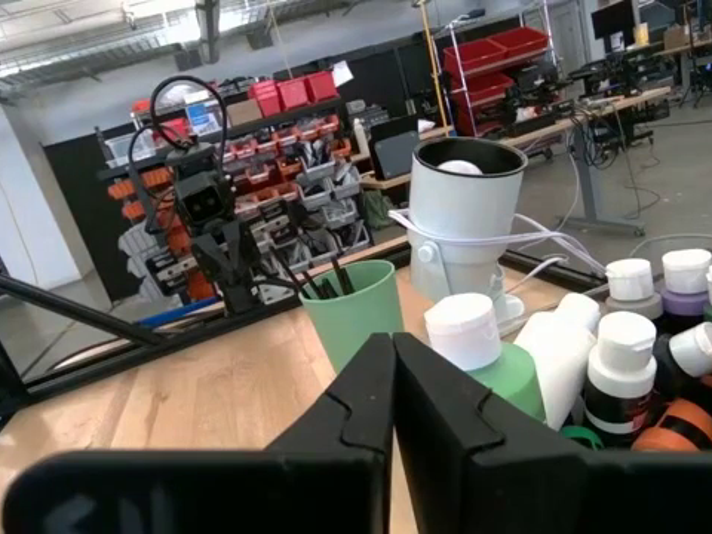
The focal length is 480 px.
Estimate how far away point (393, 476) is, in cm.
35.4
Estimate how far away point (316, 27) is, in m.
4.828
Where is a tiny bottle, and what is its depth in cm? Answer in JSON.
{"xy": [622, 364], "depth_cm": 26.6}
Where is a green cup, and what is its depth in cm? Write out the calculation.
Position in the image: (355, 316)
Edge pixels: (317, 334), (394, 285)
Size in the image = sqrt((394 - 317)^2 + (334 - 285)^2) = 91 px
Physical size: about 7.8 cm
Depth = focal length * physical size / size in the image = 480 * 7.8 / 91 = 41.1 cm
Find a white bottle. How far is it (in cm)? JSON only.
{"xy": [555, 335], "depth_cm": 30.2}
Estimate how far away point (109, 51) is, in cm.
437.8
